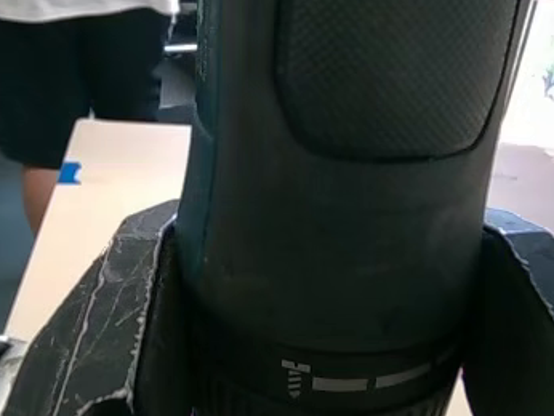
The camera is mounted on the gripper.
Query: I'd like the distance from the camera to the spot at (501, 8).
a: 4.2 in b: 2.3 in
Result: b: 2.3 in
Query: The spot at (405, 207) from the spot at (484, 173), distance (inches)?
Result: 0.4 in.
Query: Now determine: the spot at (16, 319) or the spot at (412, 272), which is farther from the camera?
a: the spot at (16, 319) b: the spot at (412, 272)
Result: a: the spot at (16, 319)
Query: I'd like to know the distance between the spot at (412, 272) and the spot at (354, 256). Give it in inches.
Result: 0.3 in.
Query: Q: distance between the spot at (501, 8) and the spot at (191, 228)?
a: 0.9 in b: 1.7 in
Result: b: 1.7 in
